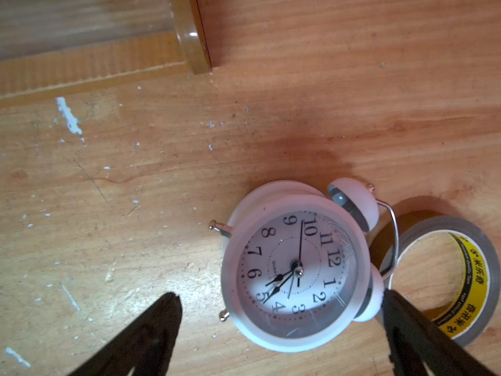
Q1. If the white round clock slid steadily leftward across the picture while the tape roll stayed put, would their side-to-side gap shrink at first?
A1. no

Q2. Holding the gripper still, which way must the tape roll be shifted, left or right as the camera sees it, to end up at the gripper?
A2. left

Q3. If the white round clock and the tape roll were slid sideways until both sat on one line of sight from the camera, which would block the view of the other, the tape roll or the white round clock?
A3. the white round clock

